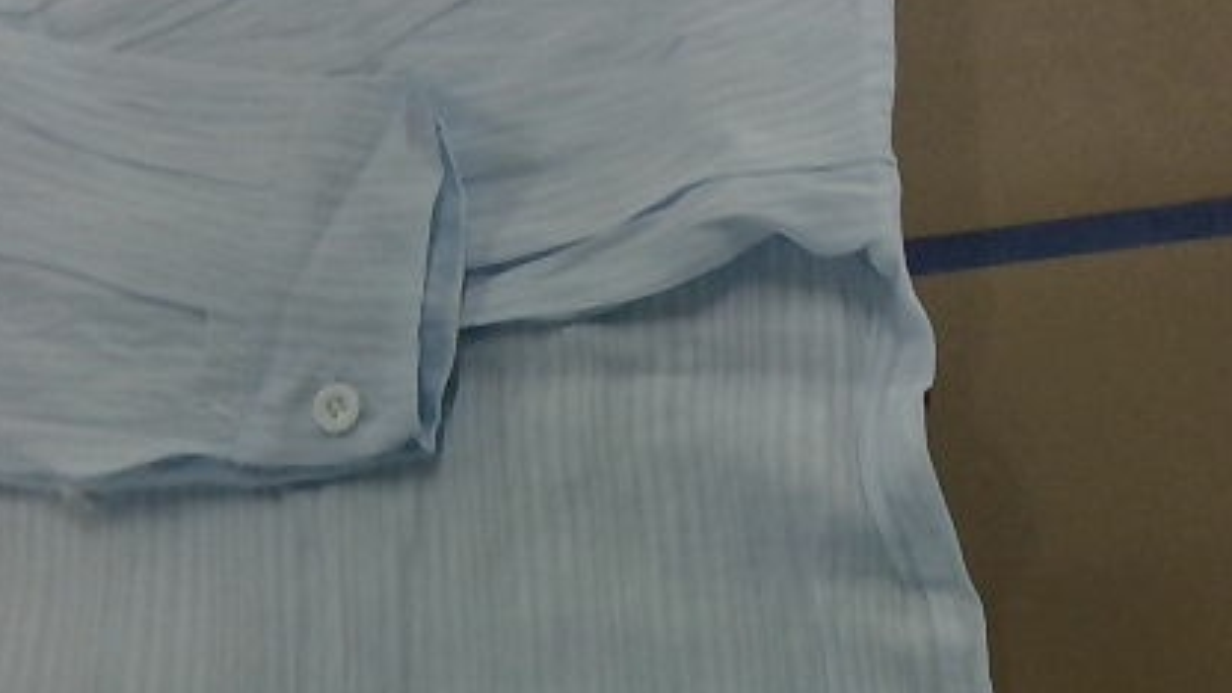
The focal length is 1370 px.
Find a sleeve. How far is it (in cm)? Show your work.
Position in the image: (128, 270)
Edge pixels: (151, 57), (151, 484)
Apparent span = 484 - 57 = 427 px
True span: about 11.8 cm
Distance from the camera = focal length * true span / apparent span = 1370 * 11.8 / 427 = 37.9 cm
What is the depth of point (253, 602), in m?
0.342
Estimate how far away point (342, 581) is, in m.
0.340
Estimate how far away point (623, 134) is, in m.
0.346
